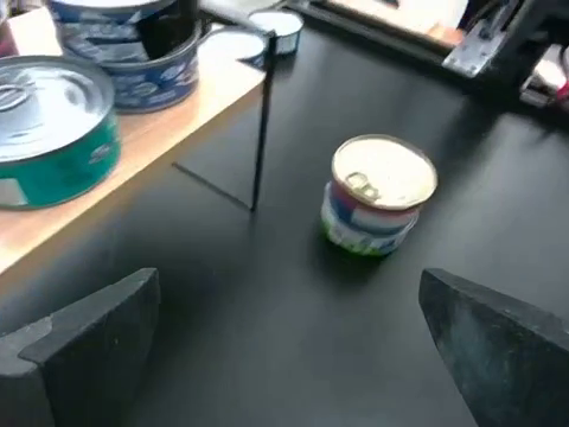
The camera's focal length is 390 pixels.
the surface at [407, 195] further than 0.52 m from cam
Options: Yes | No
No
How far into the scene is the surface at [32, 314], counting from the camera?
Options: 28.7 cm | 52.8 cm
28.7 cm
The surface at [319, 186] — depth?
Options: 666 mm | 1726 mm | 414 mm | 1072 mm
414 mm
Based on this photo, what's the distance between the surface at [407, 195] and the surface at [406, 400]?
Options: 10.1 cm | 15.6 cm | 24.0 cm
15.6 cm
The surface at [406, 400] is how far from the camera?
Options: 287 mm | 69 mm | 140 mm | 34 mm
287 mm
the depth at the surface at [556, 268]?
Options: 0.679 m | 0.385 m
0.385 m
